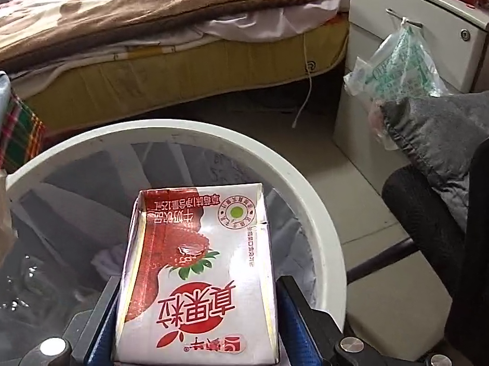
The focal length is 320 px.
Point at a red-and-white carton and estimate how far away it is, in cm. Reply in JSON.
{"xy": [195, 318], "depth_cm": 9.2}
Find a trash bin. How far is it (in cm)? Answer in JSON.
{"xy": [74, 196], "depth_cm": 24.9}
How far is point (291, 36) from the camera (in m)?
0.68
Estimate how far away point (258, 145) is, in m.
0.20
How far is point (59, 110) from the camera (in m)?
0.69
